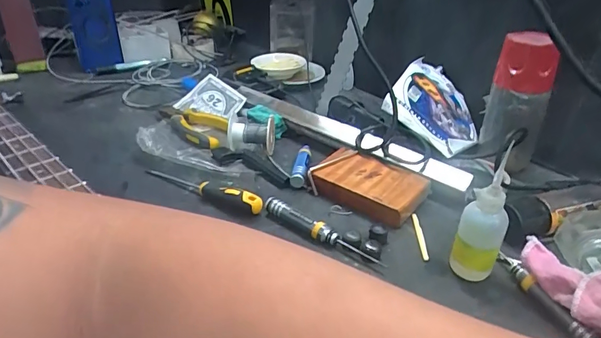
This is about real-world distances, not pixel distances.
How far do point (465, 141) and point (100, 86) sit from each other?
2.162 feet

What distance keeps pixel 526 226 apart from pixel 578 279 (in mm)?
85

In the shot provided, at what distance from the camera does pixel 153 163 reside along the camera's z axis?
0.554 m

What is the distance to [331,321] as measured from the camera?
168mm

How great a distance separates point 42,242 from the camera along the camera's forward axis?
17.5 centimetres

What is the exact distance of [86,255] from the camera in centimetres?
17.9

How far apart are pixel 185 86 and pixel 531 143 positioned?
0.563 meters

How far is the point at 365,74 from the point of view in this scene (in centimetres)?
71.4

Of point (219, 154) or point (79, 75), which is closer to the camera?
point (219, 154)

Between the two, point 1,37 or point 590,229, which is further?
point 1,37

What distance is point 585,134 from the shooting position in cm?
50.6

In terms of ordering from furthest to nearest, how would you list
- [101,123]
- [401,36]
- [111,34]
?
[111,34], [401,36], [101,123]

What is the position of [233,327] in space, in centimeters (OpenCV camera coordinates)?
(-2.7, 6.4, 16.8)

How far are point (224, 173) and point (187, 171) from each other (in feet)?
0.169

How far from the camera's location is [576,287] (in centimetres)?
32.3

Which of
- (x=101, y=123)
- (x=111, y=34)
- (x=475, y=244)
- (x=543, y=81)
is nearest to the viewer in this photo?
(x=475, y=244)

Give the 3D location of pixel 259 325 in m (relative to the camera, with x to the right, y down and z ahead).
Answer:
(-0.017, 0.063, 0.169)

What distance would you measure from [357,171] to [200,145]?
22.5cm

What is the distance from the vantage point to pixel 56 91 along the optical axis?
2.521ft

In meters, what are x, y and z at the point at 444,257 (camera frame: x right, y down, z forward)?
(0.137, 0.084, 0.399)

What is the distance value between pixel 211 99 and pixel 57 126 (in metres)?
0.255

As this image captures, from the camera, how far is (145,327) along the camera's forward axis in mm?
169

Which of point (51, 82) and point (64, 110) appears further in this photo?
point (51, 82)
